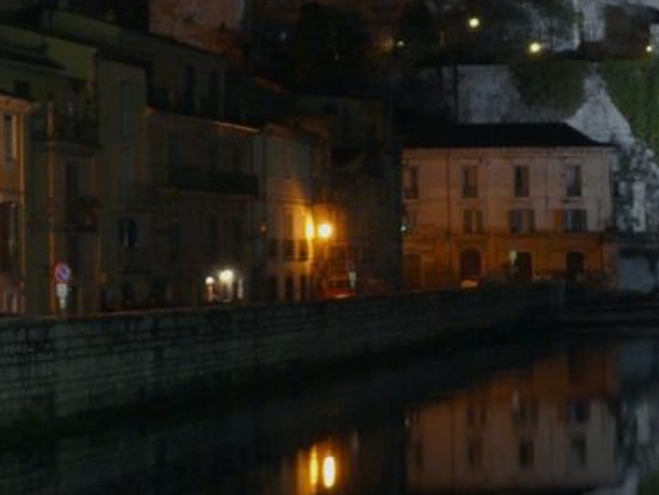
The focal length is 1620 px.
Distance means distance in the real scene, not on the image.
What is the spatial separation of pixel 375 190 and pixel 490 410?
112 feet

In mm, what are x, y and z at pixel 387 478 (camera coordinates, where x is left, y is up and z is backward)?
(-815, -3237, -22506)

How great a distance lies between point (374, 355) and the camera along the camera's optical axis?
45.5 metres

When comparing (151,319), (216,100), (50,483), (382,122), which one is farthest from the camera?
(382,122)

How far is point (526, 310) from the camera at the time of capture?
62.6 metres

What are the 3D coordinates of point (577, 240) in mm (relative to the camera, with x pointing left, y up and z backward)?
(-11391, 321, -73732)

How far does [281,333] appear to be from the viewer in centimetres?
3840

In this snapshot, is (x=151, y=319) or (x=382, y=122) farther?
(x=382, y=122)

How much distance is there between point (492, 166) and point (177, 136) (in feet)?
89.4

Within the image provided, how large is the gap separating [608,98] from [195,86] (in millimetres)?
31679

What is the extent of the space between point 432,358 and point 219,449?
21.2m

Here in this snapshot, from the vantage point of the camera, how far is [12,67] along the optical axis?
4122cm

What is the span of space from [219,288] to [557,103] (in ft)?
108

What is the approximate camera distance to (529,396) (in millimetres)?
34593

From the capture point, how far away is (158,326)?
3173 centimetres

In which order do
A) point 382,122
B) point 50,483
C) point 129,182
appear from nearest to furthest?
point 50,483 < point 129,182 < point 382,122

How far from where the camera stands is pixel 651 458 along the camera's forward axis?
24090 mm

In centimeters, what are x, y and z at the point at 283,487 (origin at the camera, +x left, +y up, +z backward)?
(62, -323, -2170)

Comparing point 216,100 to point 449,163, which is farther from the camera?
point 449,163

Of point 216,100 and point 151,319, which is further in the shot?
point 216,100

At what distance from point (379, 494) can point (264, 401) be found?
1298cm

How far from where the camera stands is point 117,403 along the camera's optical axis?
29761 mm

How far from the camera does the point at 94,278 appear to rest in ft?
143
